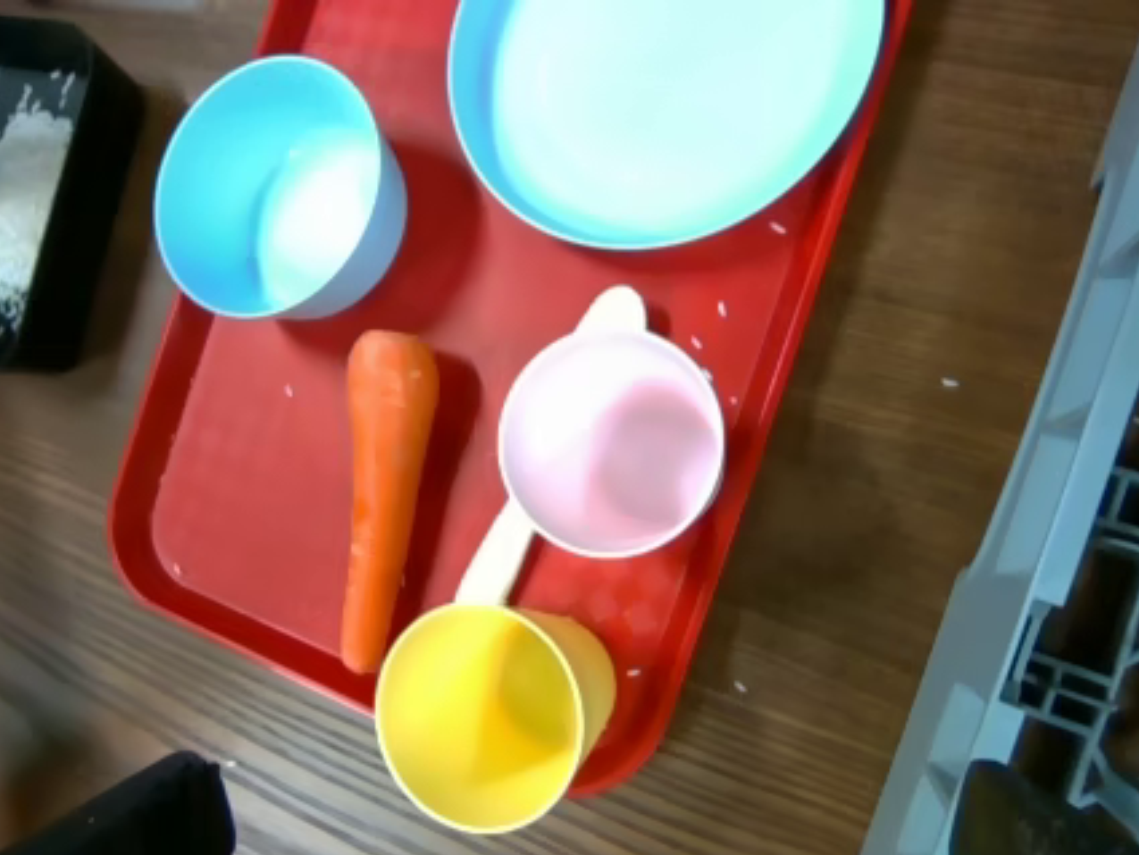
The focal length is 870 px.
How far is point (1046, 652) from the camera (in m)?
0.314
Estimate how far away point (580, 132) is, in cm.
38.4
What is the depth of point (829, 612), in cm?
34.3
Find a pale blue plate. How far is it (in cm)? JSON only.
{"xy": [647, 108], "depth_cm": 37.6}
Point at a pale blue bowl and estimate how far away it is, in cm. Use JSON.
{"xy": [277, 186], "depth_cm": 43.1}
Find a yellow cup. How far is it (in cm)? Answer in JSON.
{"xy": [497, 674], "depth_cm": 35.2}
